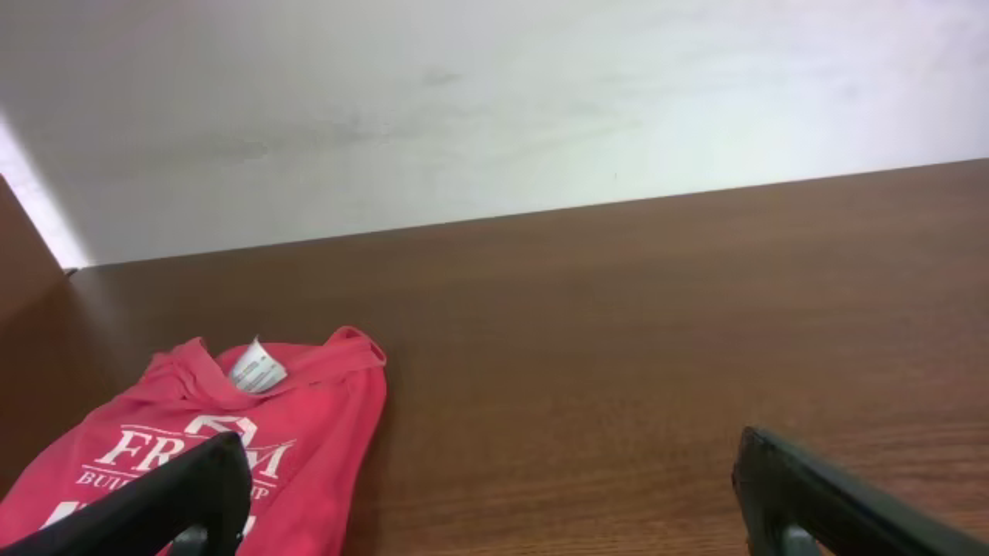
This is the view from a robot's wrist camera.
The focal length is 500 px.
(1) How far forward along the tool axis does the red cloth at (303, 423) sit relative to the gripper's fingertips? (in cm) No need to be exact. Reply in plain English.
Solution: 16 cm more.
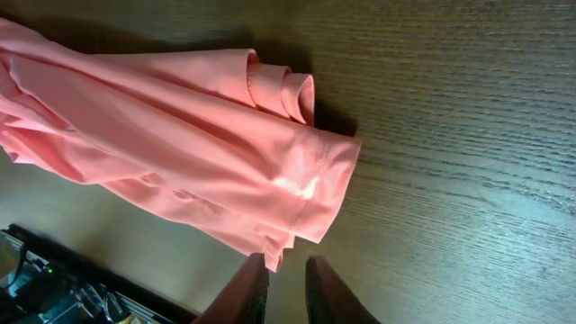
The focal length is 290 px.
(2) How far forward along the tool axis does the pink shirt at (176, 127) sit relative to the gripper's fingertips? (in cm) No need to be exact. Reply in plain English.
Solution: 10 cm more.
